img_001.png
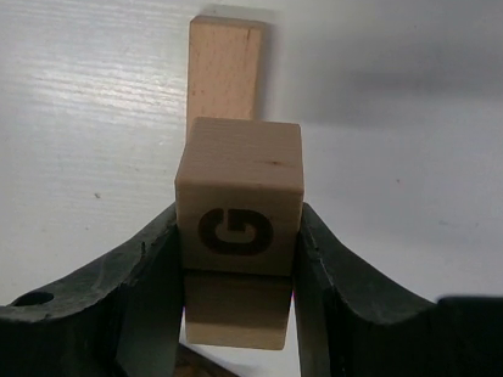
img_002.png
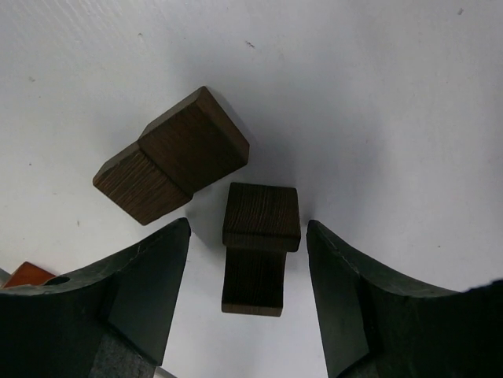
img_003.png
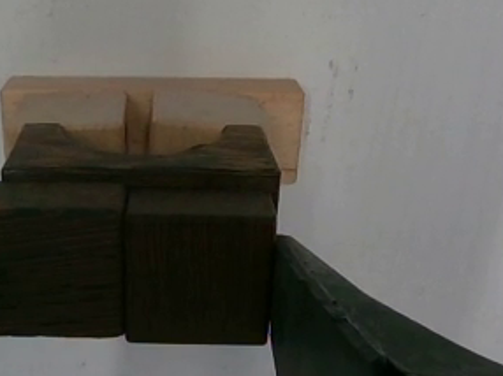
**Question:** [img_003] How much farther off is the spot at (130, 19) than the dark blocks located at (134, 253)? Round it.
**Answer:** 7 centimetres.

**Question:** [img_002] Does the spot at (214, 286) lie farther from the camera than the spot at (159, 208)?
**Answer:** Yes.

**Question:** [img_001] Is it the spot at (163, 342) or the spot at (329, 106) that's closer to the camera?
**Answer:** The spot at (163, 342).

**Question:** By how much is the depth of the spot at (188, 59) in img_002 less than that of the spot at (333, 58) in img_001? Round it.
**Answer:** 10 centimetres.

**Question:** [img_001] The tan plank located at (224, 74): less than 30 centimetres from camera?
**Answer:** Yes.

